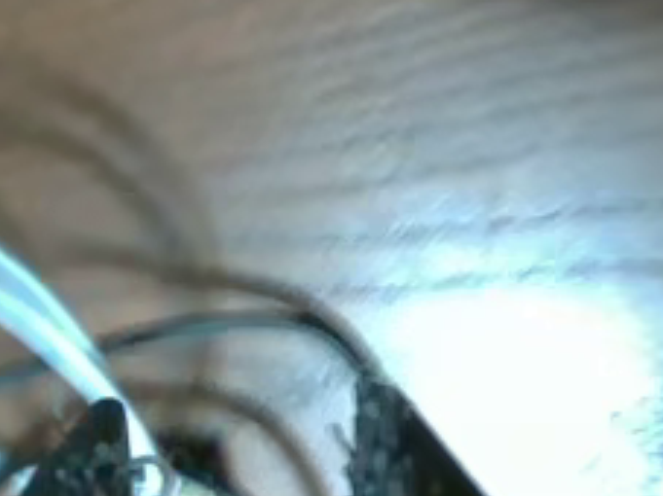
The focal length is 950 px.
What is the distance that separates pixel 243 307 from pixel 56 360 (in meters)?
0.048

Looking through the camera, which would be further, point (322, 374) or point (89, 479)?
point (322, 374)

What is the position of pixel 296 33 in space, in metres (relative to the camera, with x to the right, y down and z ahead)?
(-0.006, -0.037, 0.161)

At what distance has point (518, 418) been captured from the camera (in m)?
0.174

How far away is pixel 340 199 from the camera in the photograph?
170 millimetres

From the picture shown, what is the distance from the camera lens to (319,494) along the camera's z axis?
0.193 m

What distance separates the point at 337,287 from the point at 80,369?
6.3cm

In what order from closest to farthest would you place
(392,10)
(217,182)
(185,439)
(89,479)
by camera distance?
(89,479)
(392,10)
(217,182)
(185,439)

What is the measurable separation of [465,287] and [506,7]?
0.048 meters

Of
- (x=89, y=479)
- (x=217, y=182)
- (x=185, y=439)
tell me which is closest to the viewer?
(x=89, y=479)

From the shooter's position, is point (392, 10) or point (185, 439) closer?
point (392, 10)

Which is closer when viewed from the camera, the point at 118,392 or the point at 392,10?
the point at 392,10

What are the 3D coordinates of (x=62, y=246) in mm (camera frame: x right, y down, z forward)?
(-56, 0, 193)

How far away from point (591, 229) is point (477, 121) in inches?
0.98

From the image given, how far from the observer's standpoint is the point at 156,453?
0.666 ft

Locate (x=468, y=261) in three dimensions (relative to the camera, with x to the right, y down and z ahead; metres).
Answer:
(0.023, 0.002, 0.167)

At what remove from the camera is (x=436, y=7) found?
153 mm

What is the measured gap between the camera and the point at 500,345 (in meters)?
0.170

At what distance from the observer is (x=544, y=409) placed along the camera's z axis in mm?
172

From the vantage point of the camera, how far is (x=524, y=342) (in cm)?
16.9

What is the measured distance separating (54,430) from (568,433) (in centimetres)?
10.9

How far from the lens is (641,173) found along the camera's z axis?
15.3 cm

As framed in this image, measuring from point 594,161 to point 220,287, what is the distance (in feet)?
0.238
